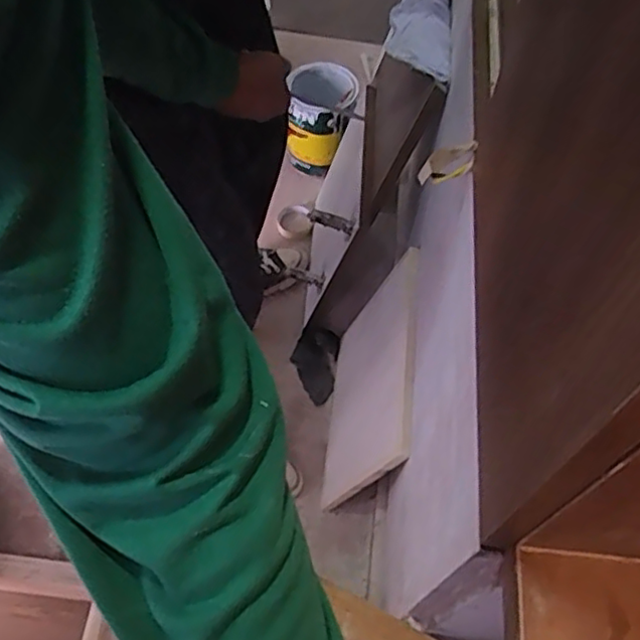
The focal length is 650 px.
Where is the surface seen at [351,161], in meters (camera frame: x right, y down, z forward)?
(0.073, -0.364, 1.490)

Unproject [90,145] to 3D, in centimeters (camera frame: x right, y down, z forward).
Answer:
(-7.4, -5.6, 20.7)

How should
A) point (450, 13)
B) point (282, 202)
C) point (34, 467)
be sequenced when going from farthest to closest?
point (282, 202)
point (450, 13)
point (34, 467)

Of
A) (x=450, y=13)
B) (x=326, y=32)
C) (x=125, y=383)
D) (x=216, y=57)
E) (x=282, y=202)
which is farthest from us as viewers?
(x=326, y=32)

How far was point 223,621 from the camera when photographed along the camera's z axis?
0.874 feet

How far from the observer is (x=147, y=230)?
0.25 meters

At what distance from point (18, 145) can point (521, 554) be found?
0.37 metres

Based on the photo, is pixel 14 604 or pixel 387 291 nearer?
pixel 387 291

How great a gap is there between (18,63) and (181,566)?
196mm

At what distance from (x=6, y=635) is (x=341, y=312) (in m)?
0.99

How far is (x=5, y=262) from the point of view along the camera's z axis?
0.20 meters

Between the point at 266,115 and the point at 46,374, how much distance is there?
2.125 ft

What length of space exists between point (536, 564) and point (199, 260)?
29.5 cm

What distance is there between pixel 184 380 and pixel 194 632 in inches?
4.19

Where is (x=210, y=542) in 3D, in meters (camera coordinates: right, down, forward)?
(-0.045, 0.092, 0.268)

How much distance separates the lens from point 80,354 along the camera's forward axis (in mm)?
231

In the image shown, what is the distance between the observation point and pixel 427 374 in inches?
34.40

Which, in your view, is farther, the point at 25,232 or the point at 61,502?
the point at 61,502

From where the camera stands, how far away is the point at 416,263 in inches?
40.88

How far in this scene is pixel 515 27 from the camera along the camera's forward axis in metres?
0.87

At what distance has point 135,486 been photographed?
0.26 meters

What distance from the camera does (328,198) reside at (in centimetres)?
160.3

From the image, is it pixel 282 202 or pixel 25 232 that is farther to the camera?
pixel 282 202
